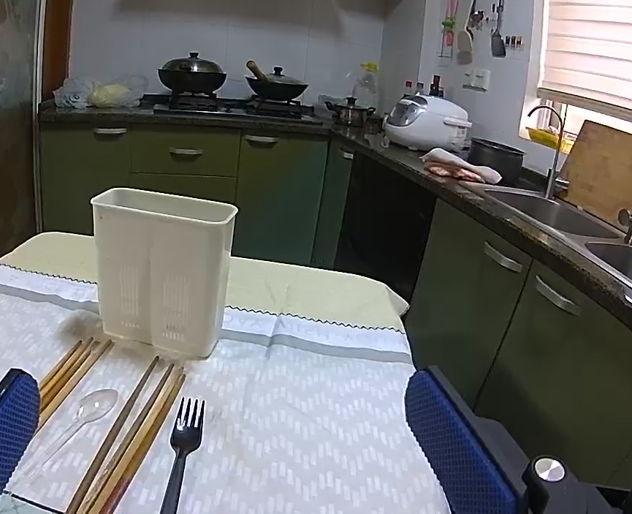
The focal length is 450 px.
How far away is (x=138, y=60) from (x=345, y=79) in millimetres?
1147

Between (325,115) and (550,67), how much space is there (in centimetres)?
118.0

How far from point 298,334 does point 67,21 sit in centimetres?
216.1

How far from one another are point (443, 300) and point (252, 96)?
149.7 centimetres

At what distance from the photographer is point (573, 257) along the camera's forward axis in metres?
0.78

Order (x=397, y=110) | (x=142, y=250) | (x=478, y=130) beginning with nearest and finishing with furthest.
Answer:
(x=142, y=250) < (x=397, y=110) < (x=478, y=130)

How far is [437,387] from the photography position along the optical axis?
10.3 cm

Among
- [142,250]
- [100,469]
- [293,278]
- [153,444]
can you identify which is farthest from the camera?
[293,278]

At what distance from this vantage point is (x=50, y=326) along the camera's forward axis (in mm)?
448

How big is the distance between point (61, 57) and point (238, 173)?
1090 millimetres

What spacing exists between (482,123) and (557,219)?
82.9cm

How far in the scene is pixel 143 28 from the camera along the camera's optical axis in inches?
77.96

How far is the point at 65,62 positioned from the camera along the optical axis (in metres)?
1.88

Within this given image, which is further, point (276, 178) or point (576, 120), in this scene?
point (276, 178)

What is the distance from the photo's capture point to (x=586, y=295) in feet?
2.35

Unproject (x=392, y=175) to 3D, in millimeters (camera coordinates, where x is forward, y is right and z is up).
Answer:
(1439, 255, 259)

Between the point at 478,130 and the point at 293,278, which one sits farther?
the point at 478,130

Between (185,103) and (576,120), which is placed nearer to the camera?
(576,120)

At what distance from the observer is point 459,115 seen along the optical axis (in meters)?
1.64

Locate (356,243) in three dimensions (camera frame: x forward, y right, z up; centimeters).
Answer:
(171.5, 15.4, 5.2)

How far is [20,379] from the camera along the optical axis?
8.7cm

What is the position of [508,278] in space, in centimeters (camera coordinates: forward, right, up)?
(93.1, 42.8, -4.6)

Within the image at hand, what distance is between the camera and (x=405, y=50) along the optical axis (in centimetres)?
216.8
